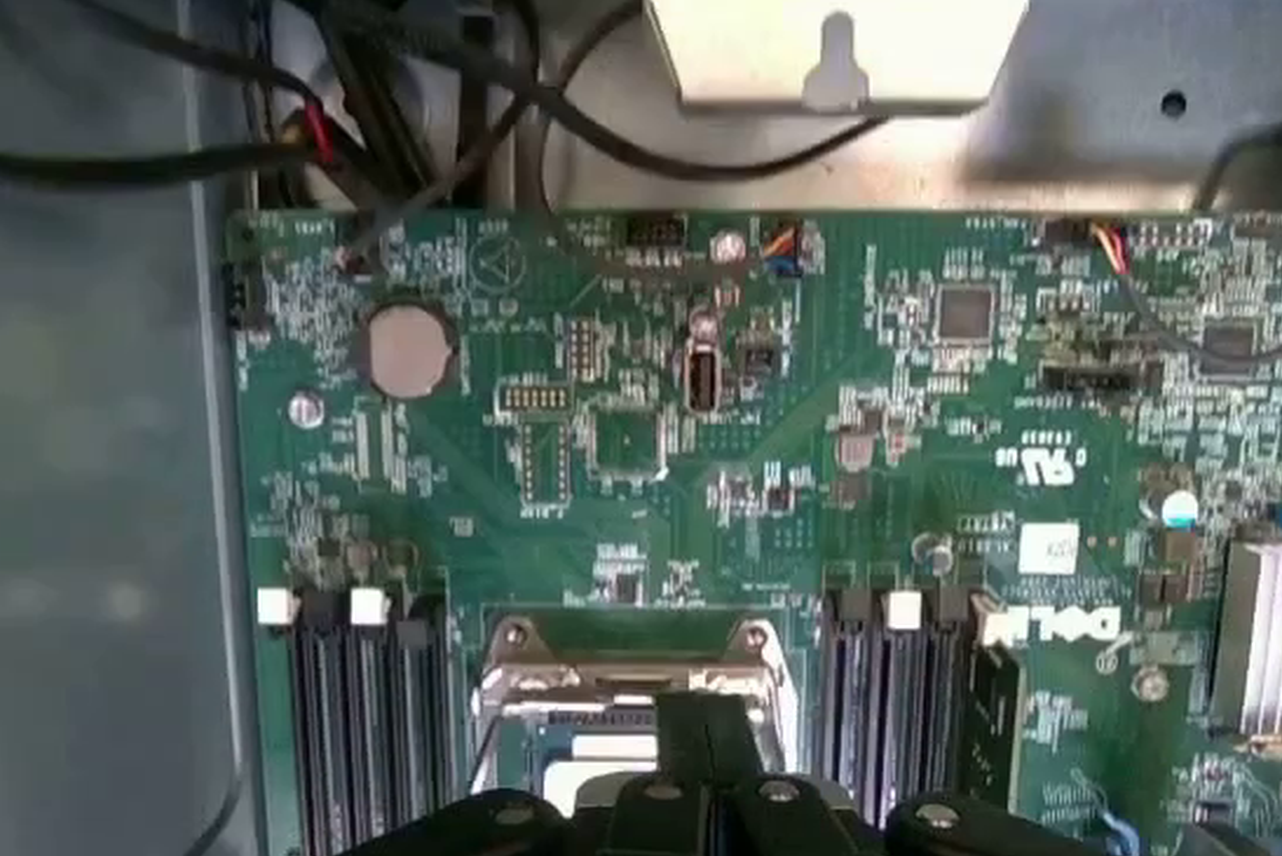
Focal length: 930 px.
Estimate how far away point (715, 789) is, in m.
0.111
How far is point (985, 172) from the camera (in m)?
0.211
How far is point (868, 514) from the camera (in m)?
0.211
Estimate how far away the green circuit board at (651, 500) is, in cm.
21.5
